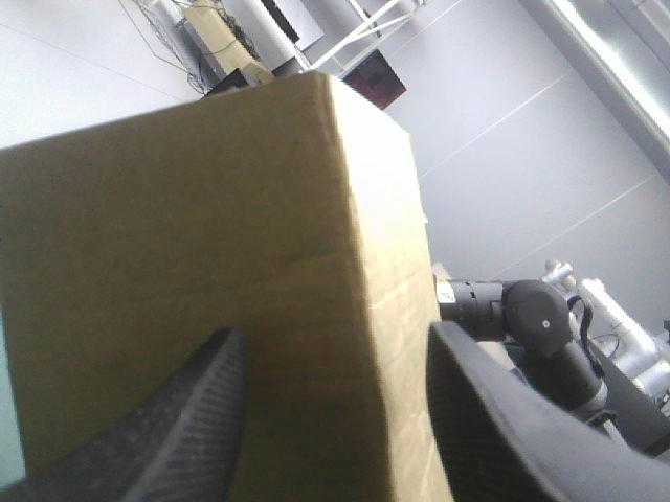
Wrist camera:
Estimate how far the surface at column 535, row 157 lies from the brown side panel at pixel column 209, row 240 in the physical scene.
It comes to 150.9 inches.
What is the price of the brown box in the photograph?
The price of the brown box cannot be determined from the photograph.
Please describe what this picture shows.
The picture shows a tilted, close-up view of a large brown box behind two blurred dark gripper fingers, with a black and grey jointed device on the right and pale walls in the background.
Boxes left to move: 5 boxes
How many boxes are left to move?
There are 5 boxes left to move.
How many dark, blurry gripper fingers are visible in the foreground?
Two dark, blurry gripper fingers are visible in the foreground.
depth from camera for the brown side panel at pixel column 209, row 240
4.7 inches from the camera.
